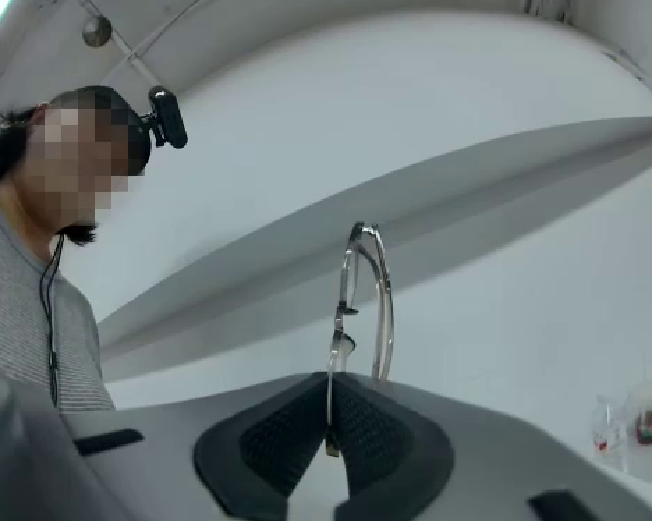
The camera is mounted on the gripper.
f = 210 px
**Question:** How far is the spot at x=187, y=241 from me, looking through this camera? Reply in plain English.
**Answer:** 0.429 m or so.

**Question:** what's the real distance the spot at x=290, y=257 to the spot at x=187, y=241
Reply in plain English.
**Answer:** My estimate is 0.247 m.

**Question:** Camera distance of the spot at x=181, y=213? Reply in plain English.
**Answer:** The spot at x=181, y=213 sits about 0.473 m away.

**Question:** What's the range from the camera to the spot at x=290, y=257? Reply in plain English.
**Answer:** 0.521 m.

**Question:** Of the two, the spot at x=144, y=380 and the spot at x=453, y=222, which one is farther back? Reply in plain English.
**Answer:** The spot at x=144, y=380, I'd say.

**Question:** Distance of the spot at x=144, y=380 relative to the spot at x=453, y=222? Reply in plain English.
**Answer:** I'd say 1.158 m.

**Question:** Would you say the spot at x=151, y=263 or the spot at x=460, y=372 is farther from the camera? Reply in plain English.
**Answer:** The spot at x=151, y=263, by depth.

